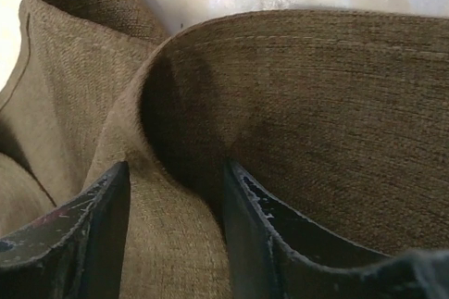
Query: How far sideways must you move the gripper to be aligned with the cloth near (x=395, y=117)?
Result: Maybe 5.8 centimetres right.
